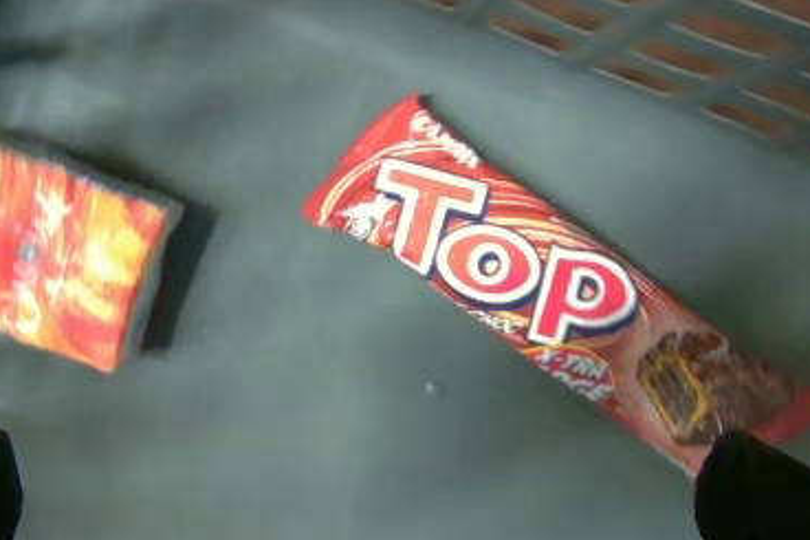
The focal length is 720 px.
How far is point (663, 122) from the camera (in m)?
0.24
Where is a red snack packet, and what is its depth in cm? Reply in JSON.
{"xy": [414, 195], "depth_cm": 22.0}
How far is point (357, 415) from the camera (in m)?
0.24
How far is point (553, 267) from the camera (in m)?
0.22
